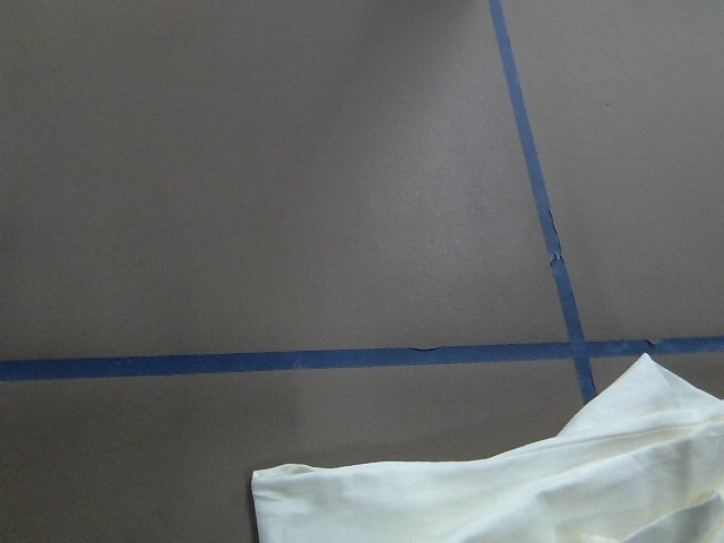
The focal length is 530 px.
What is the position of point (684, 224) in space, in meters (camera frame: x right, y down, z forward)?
(0.222, -0.034, 0.362)

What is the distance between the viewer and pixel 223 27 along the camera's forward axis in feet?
1.180

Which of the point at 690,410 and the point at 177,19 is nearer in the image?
the point at 690,410

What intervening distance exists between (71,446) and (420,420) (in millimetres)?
170

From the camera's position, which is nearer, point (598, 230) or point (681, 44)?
point (598, 230)

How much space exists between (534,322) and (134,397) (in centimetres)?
22.3

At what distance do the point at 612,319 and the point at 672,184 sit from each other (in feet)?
0.411

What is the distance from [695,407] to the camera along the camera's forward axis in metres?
0.298

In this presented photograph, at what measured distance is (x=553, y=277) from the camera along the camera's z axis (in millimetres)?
327

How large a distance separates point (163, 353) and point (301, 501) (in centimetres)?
10.1

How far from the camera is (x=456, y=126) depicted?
36.0 cm

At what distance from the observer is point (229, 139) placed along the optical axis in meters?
0.324

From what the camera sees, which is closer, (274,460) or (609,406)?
(274,460)

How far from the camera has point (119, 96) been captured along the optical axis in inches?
12.81

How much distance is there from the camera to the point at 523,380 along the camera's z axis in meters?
0.296

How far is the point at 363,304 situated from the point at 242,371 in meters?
0.075

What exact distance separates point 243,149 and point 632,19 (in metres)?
0.347

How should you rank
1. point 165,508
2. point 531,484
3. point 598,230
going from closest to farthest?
1. point 165,508
2. point 531,484
3. point 598,230

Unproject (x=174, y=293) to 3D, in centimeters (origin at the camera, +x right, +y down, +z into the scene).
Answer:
(-10.1, 1.0, 28.3)

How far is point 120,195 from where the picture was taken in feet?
0.985

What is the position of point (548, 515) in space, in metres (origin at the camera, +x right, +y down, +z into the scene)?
(0.093, 0.121, 0.265)

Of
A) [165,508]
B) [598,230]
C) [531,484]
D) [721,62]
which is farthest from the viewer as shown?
[721,62]

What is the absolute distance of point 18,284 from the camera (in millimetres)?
272
